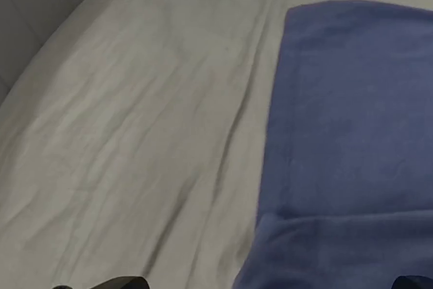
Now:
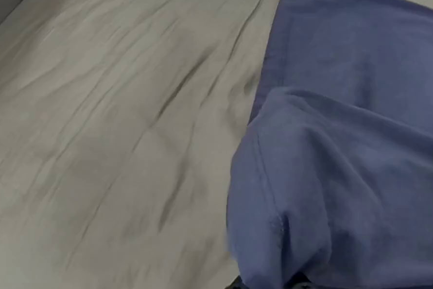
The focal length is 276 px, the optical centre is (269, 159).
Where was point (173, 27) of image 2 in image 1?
[145, 142]
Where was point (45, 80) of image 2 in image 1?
[27, 215]
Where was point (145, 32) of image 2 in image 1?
[116, 151]
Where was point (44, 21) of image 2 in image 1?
[24, 126]
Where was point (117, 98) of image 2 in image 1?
[95, 256]
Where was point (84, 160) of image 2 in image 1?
out of view
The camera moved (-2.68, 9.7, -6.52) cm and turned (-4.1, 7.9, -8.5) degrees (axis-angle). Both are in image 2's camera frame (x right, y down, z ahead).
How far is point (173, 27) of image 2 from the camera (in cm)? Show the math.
Same point in image 1: (145, 142)
Lens distortion: too large to triangulate
Depth by eye ≈ 27.2 cm
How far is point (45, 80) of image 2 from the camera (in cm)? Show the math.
Same point in image 1: (27, 215)
Lens distortion: too large to triangulate
Depth by eye ≈ 24.5 cm
